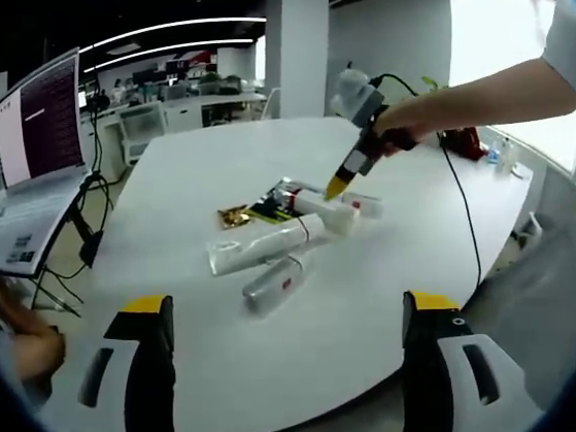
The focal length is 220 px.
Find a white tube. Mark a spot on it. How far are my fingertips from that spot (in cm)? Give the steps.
Where the fingertips would meet: at (283, 279), depth ≈ 12.4 cm
White tube: at (243, 247), depth ≈ 33.6 cm
Forward = object depth − fingertip depth = 33.6 − 12.4 = 21.2 cm
Right of the fingertips ≈ -6.7 cm
Down from the fingertips ≈ 3.3 cm
Straight-line distance = √(forward² + right² + down²) = √(21.2² + (-6.7)² + 3.3²) = 22.5 cm
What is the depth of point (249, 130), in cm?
97.9
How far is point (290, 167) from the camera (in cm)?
61.8
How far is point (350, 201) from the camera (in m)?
0.430
